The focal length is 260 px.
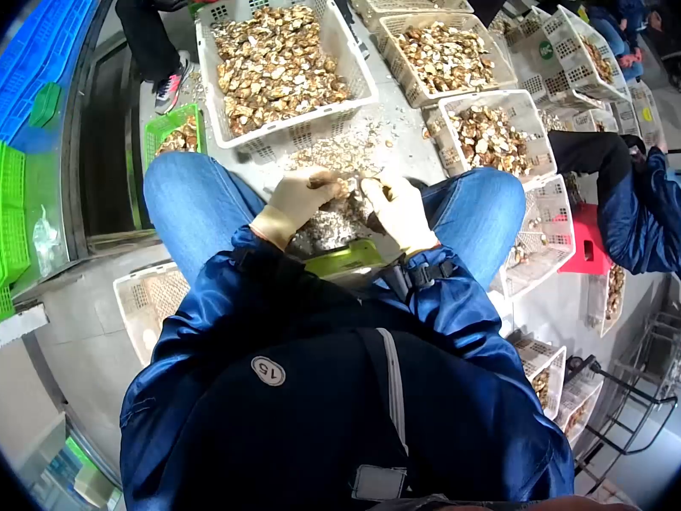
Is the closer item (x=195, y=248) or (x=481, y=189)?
(x=195, y=248)

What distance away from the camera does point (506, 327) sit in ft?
3.09

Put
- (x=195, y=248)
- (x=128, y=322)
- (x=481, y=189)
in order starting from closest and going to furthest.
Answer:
1. (x=195, y=248)
2. (x=481, y=189)
3. (x=128, y=322)

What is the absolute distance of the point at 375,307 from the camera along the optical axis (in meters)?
0.38

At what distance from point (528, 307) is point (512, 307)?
0.11 meters

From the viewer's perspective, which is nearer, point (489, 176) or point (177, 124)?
point (489, 176)

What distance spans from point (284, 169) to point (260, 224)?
499 millimetres

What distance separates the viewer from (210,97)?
16.98 inches

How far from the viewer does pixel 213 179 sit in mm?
364

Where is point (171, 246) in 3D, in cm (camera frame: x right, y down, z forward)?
(-26.0, -1.2, 34.4)

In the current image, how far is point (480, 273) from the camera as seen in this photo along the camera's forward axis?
38.2 cm

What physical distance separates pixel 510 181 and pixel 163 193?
0.54 meters

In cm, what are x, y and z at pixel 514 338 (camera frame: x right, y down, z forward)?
(76.2, 37.2, 92.6)

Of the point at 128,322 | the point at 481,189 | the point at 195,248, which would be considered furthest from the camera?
the point at 128,322

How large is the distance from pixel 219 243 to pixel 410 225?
0.28 meters

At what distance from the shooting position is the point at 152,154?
2.091 feet

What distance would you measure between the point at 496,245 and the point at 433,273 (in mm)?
125

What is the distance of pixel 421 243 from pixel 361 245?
393mm

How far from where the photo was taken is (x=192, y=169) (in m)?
0.34

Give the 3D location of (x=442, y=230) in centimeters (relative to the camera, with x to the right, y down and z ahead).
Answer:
(17.3, -4.1, 42.0)

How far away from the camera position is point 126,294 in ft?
2.19

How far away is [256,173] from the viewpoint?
742 millimetres
